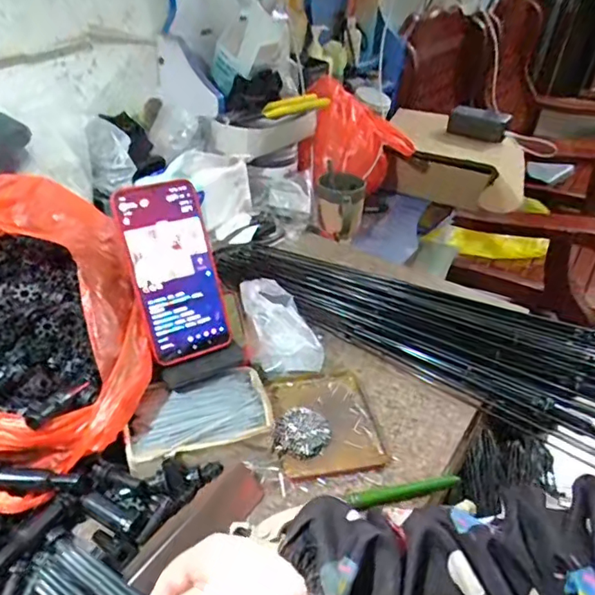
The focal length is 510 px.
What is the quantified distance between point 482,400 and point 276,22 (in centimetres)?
69.8

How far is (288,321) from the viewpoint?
53.2cm

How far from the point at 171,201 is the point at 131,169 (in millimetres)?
271

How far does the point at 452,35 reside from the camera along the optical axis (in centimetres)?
162.0

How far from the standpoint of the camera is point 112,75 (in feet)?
2.591

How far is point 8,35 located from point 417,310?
61.6 cm

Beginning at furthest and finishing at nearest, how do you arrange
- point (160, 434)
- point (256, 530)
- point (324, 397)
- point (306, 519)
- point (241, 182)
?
1. point (241, 182)
2. point (324, 397)
3. point (160, 434)
4. point (256, 530)
5. point (306, 519)

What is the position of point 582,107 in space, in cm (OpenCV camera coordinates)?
(127.3, -85.0, 226.6)

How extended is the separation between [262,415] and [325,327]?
0.569 feet

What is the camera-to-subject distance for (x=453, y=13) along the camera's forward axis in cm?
150.4

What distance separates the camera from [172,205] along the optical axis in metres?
0.472

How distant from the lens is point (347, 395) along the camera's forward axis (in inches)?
20.96

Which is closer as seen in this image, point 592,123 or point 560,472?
point 560,472

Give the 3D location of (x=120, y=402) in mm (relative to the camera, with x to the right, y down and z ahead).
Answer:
(-146, 86, 417)

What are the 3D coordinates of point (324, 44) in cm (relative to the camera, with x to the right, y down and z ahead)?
(6.5, -59.7, 119.7)

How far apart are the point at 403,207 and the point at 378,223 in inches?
3.68

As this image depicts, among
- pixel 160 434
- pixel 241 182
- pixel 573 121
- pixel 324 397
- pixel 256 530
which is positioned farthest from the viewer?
pixel 573 121

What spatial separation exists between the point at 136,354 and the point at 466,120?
927 millimetres

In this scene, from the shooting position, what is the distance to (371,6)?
128.5cm

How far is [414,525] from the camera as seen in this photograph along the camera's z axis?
312mm

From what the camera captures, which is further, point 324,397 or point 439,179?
point 439,179

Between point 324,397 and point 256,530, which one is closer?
point 256,530

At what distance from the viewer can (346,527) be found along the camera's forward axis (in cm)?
30.9
